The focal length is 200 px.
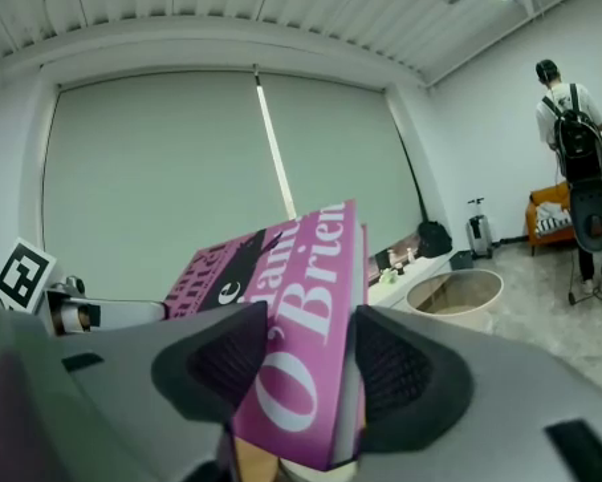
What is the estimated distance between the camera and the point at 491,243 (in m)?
2.12

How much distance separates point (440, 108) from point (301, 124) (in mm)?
2516

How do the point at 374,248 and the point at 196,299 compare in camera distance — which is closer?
the point at 196,299

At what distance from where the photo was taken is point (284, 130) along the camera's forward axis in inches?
56.87

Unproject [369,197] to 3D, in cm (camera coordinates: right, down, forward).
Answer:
(64.0, -39.9, 176.5)

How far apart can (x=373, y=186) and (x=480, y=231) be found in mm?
1684

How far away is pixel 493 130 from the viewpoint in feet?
5.68

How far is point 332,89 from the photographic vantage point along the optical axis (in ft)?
5.55

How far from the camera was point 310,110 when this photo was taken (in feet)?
5.12

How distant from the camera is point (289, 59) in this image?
4.536 feet

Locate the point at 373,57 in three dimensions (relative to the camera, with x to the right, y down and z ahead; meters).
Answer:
(0.830, -2.105, 1.635)

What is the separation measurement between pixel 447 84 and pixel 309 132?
8.563ft

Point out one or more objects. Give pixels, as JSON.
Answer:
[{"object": "person", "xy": [576, 150]}]

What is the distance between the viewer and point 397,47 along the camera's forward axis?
1.59m

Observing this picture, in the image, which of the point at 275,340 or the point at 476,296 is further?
the point at 476,296

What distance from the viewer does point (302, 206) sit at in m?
1.46

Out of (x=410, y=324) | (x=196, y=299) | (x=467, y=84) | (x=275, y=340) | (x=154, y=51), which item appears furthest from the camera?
(x=467, y=84)

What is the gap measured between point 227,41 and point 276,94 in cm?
61.4
